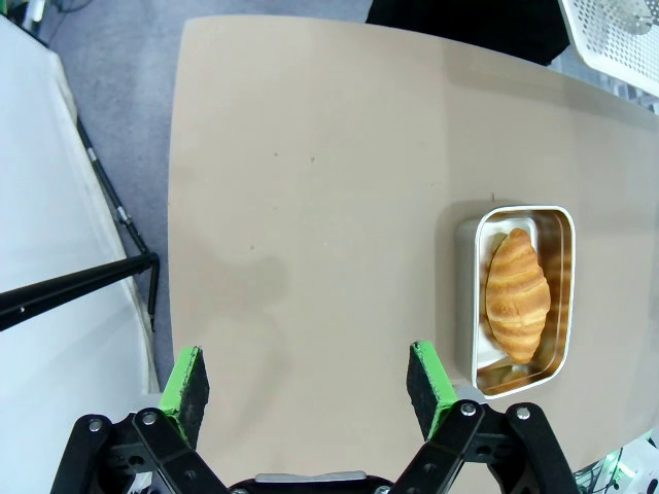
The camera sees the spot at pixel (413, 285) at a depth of 355 millimetres.
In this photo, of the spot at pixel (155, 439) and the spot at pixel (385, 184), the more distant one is the spot at pixel (385, 184).
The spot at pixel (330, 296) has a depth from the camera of 344 millimetres.
